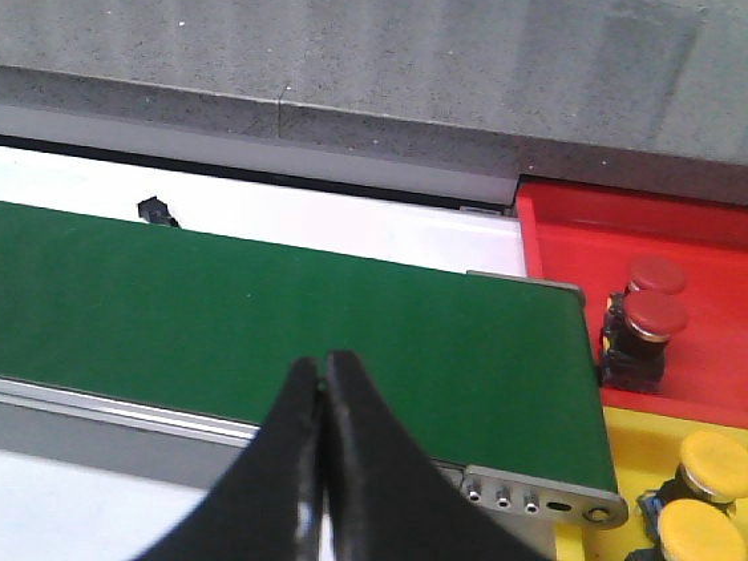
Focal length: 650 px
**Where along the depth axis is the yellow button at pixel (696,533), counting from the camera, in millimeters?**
301 millimeters

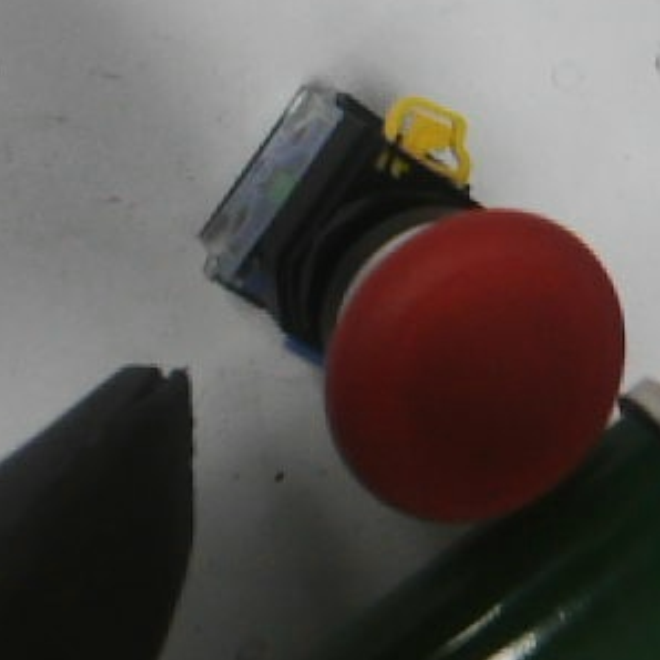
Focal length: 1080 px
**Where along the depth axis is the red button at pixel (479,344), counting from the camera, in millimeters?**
127 millimeters

